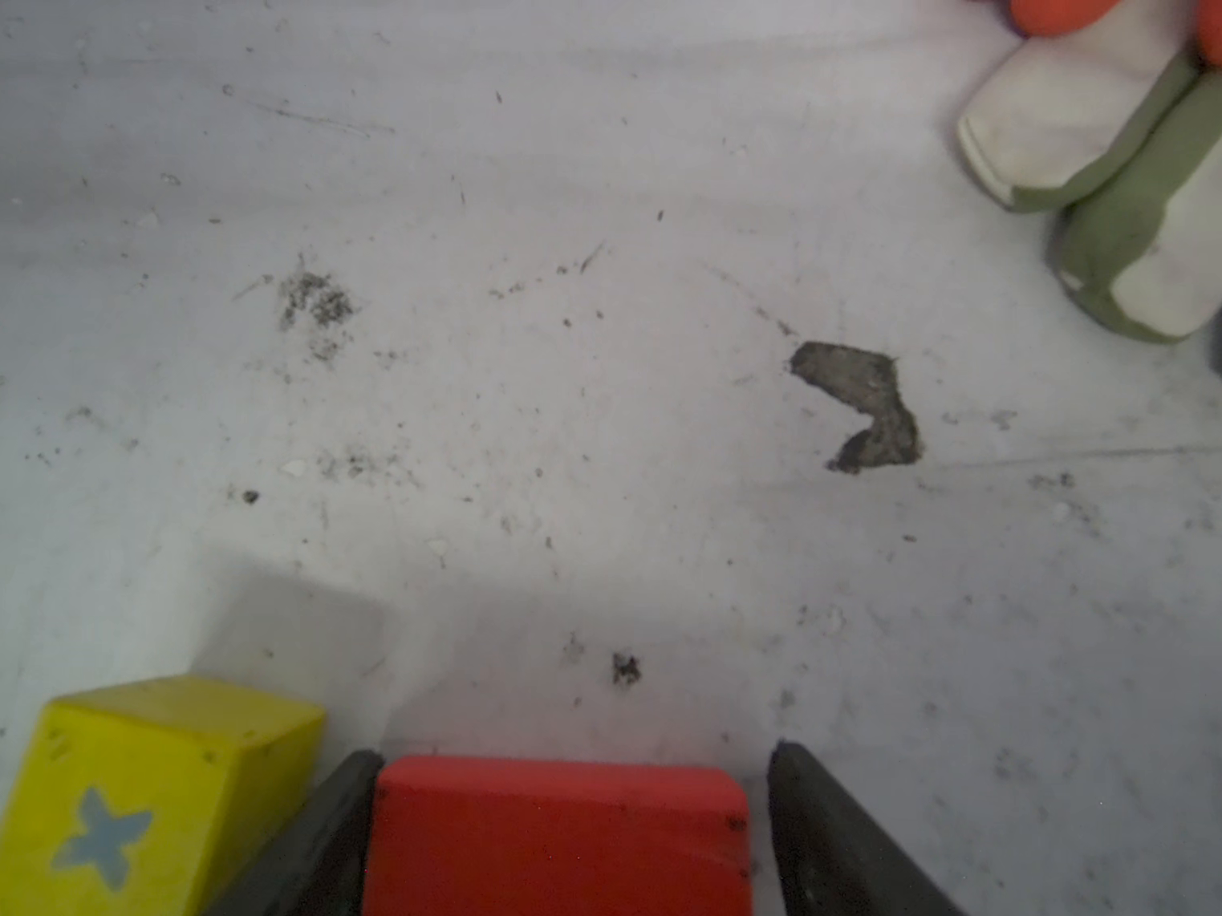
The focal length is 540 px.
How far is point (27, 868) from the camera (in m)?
0.07
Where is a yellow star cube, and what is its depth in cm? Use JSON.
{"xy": [146, 816], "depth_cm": 7.2}
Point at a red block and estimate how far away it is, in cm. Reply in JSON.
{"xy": [555, 859], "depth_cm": 8.3}
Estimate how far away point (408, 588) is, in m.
0.11
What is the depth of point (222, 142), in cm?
13.2
